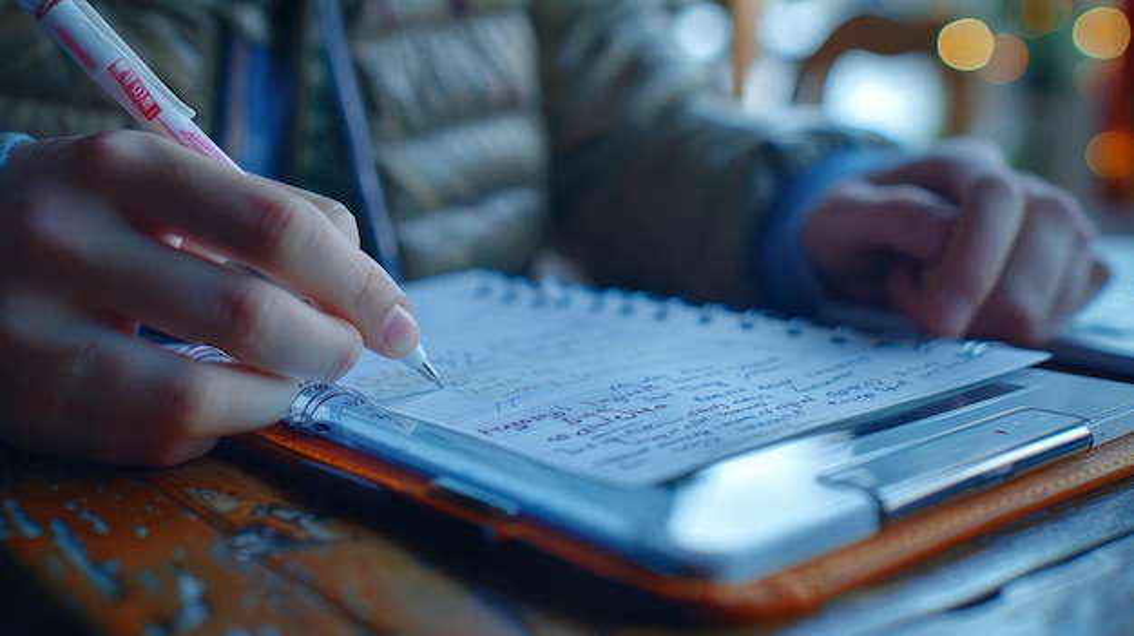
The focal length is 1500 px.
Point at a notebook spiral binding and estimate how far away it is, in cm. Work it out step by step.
Location: (692, 312)
Endpoints: (479, 287), (986, 348)
Size in pixels = sqrt((986 - 479)^2 + (348 - 287)^2) = 511 px
Actual size ≈ 16.8 cm
Distance = focal length * actual size / size in pixels = 1500 * 16.8 / 511 = 49.3 cm
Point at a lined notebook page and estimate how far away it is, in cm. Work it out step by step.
Location: (647, 375)
Endpoints: (354, 370), (1038, 359)
Size in pixels = sqrt((1038 - 354)^2 + (370 - 359)^2) = 684 px
Actual size ≈ 18.6 cm
Distance = focal length * actual size / size in pixels = 1500 * 18.6 / 684 = 40.8 cm
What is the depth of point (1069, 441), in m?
0.36
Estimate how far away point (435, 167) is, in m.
0.67
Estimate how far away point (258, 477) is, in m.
0.37
